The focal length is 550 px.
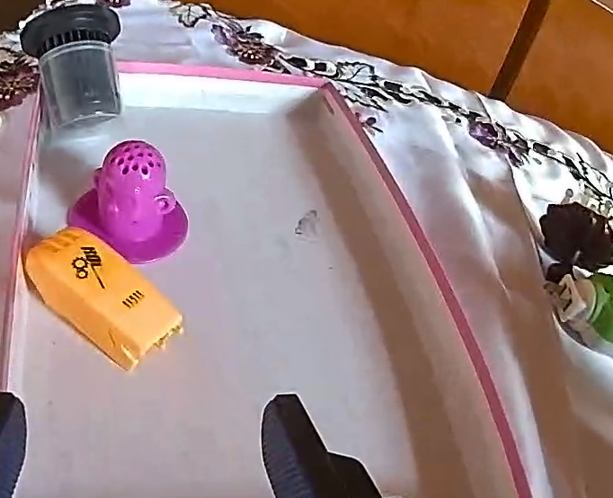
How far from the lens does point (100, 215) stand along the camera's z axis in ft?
0.782

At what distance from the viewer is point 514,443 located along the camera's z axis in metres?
0.206

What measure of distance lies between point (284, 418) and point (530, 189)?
0.396 metres

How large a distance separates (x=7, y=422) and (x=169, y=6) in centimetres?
45.5

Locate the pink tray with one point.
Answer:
[442, 261]

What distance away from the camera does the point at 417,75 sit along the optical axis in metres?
0.516

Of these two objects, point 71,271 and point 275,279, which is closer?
point 71,271

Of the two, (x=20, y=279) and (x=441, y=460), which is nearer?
(x=20, y=279)

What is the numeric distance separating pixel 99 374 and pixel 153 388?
0.022 meters

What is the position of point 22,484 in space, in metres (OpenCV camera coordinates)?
(-0.092, 0.081, 0.157)

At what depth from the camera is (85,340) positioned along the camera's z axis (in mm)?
206

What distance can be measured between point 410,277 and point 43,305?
17.6 cm

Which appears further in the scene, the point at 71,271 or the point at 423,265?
the point at 423,265

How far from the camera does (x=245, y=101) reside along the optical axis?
35.6 cm

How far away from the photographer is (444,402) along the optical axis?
0.243 metres

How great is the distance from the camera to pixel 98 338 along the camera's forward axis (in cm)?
19.8

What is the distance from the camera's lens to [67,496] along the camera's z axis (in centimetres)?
16.1

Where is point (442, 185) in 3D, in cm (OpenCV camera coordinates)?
(9.8, -4.4, 38.4)
